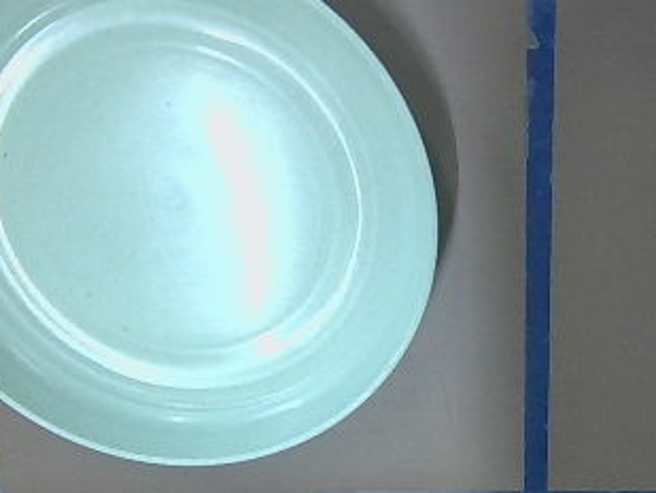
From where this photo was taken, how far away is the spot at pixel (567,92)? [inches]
approximately 13.8 in

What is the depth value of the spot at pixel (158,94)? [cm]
approximately 36.6 cm

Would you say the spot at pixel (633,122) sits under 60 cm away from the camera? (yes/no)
yes

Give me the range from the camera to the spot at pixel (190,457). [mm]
approximately 394 mm

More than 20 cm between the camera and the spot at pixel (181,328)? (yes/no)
yes

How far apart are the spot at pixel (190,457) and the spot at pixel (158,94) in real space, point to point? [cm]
approximately 14.0 cm

